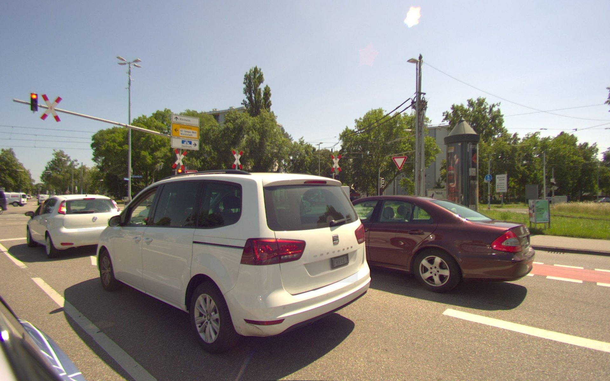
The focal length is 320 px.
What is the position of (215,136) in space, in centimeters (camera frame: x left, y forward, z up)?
(1680, 6303, 1020)

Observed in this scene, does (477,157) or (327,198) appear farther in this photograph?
(477,157)

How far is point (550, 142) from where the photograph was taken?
251 ft

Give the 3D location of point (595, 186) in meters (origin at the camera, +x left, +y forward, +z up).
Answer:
(-73.60, 79.10, 0.64)

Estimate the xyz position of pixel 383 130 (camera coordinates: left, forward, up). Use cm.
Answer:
(-1823, 6942, 1256)

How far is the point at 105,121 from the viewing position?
17.7 meters

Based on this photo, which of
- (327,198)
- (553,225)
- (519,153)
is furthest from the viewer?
(519,153)

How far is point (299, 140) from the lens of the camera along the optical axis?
202 feet

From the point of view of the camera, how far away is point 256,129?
190ft

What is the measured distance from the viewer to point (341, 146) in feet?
234

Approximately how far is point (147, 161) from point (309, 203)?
58.2 meters

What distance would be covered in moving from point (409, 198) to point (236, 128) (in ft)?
164

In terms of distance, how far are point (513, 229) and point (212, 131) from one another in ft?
176

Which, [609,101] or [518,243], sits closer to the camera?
[518,243]

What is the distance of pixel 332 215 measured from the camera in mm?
3088

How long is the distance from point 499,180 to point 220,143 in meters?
41.8

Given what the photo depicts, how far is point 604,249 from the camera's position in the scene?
884 cm

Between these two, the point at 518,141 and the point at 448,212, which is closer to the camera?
the point at 448,212

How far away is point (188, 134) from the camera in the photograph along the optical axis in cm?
2099

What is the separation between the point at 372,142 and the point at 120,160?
52791 millimetres

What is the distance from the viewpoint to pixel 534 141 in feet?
258

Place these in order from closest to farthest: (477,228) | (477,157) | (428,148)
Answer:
(477,228) → (477,157) → (428,148)

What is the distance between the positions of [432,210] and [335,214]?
2.57m
